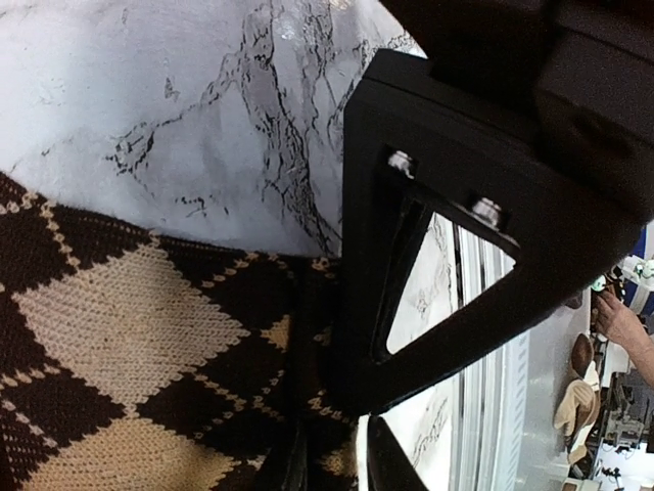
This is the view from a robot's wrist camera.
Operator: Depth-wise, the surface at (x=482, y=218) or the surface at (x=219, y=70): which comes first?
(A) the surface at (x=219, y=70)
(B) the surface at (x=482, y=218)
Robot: B
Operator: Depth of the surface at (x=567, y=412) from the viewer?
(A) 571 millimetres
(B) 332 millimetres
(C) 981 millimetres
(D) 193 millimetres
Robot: B
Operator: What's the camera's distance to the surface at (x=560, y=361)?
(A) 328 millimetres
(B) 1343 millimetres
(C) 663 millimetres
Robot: A
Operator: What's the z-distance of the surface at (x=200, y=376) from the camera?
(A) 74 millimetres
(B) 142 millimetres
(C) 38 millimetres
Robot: A
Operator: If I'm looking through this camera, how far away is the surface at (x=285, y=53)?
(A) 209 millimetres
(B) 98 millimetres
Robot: B
